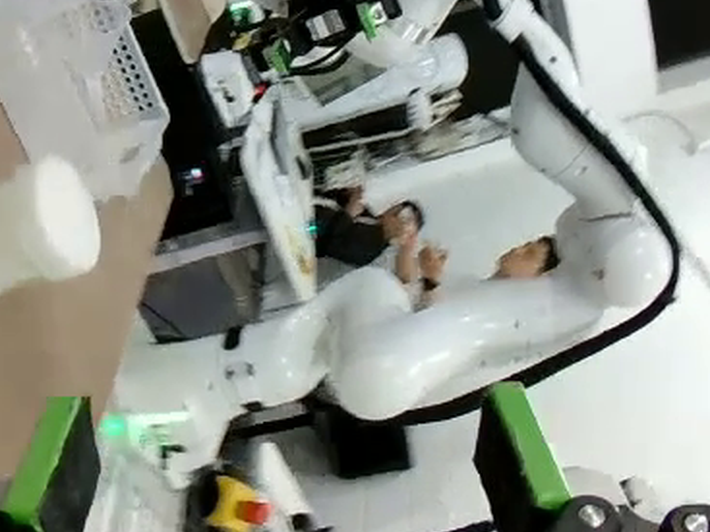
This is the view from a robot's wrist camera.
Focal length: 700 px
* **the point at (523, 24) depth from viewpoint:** 73 centimeters.
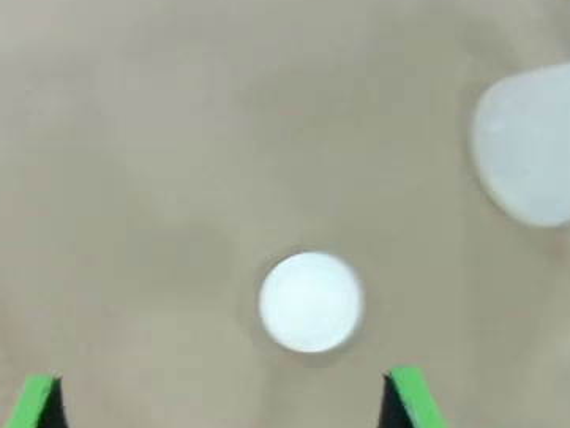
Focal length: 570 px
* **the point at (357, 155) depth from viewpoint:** 34 centimeters.
